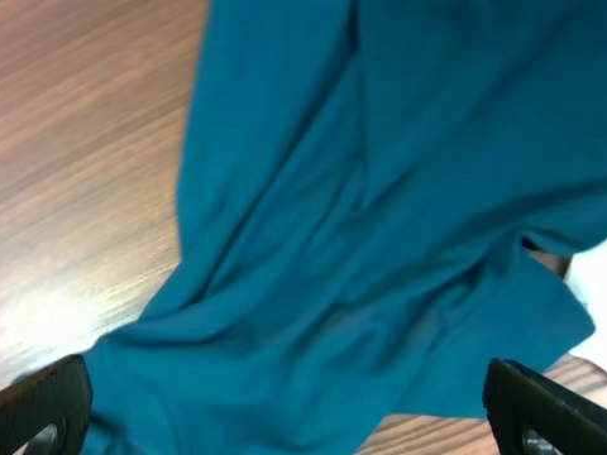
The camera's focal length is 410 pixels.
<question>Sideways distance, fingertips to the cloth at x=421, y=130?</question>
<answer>right by 10.9 cm</answer>
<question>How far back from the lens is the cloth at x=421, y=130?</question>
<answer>36.0 cm</answer>
